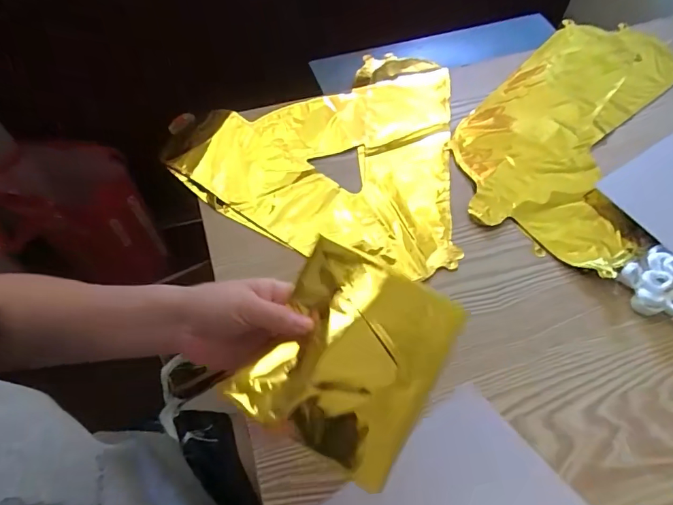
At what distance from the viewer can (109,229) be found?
1.107 metres

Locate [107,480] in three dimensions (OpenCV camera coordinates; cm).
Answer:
(-14.0, 14.0, 27.3)

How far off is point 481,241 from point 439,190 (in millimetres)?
78

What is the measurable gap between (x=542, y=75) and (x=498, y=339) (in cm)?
41.2

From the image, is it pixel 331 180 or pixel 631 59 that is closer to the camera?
pixel 331 180

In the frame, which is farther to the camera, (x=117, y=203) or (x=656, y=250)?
(x=117, y=203)

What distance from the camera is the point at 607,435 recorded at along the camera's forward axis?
38.4 cm

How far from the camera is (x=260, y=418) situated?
0.302 m

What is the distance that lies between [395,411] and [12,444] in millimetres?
217

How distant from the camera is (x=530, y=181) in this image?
524 mm

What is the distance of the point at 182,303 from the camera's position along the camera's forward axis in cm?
33.2

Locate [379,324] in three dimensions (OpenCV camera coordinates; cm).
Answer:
(3.0, 5.1, 30.9)

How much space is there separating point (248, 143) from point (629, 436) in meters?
0.496

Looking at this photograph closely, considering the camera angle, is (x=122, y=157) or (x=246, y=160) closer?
(x=246, y=160)

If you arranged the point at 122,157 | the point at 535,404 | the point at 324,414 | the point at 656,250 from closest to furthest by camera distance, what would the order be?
the point at 324,414, the point at 535,404, the point at 656,250, the point at 122,157

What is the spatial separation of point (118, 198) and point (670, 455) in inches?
44.37

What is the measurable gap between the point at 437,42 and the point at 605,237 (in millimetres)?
403

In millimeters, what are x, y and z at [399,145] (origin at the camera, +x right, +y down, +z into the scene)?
(78, -134, 550)

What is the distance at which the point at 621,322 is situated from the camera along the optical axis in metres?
0.440

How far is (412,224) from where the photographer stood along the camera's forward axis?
0.496m

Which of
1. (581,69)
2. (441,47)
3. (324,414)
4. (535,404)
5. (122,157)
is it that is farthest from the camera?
(122,157)

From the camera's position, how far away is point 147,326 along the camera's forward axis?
331mm

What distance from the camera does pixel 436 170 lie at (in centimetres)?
52.7
